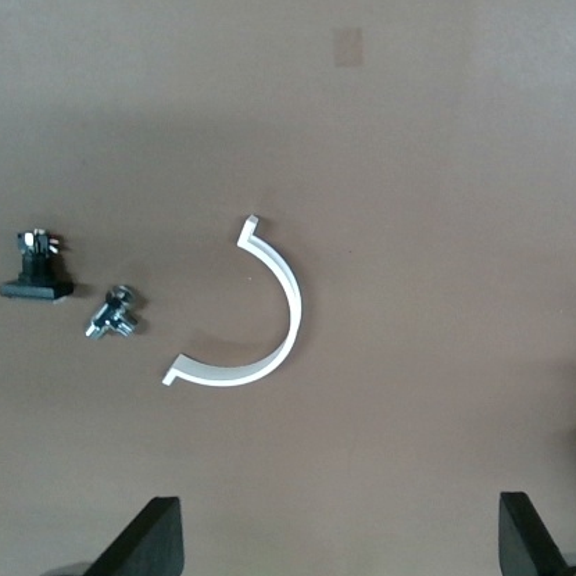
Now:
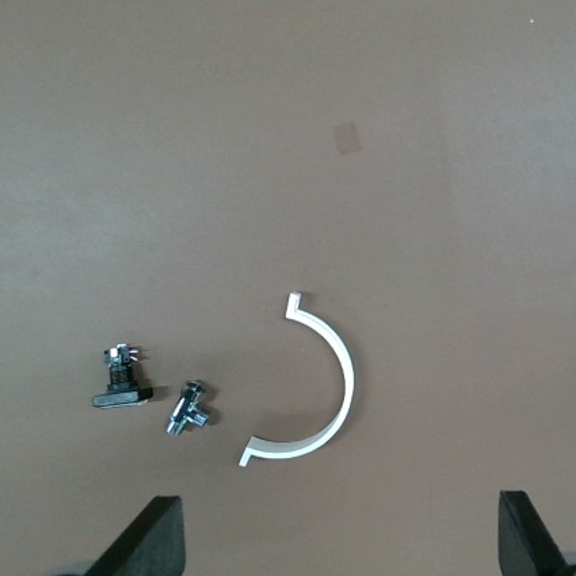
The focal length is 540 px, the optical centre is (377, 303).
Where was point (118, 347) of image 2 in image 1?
[35, 233]
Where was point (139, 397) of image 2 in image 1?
[56, 294]
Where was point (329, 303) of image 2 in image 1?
[289, 235]
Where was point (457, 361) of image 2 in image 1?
[412, 324]
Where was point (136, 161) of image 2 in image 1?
[74, 7]
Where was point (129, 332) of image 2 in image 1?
[50, 217]
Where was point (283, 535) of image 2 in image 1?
[200, 449]
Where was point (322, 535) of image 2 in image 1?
[239, 456]
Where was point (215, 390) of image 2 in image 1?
[146, 300]
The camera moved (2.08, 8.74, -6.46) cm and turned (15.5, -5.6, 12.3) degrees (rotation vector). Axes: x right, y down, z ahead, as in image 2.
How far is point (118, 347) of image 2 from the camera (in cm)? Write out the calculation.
Same point in image 1: (35, 233)
Lens distortion: small
Without the rotation = (35, 233) rotated by (-15.5, 5.6, -12.3) degrees = (108, 446)
Disparity in y = 446 - 347 = 99 px
Pixels from centre = 446 - 303 = 143 px
Depth = (focal length * move down - pixels from centre * move ahead) / disparity = (540 * 8.74 - 143 * (-6.46)) / 99 = (4719.6 - (-923.78)) / 99 = 5643.38 / 99 = 57.0 cm
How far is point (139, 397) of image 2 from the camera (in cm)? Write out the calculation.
Same point in image 1: (56, 294)
Lens distortion: small
Without the rotation = (56, 294) rotated by (-15.5, 5.6, -12.3) degrees = (131, 503)
Disparity in y = 503 - 397 = 106 px
Pixels from centre = 503 - 303 = 200 px
Depth = (focal length * move down - pixels from centre * move ahead) / disparity = (540 * 8.74 - 200 * (-6.46)) / 106 = (4719.6 - (-1292)) / 106 = 6011.6 / 106 = 56.7 cm
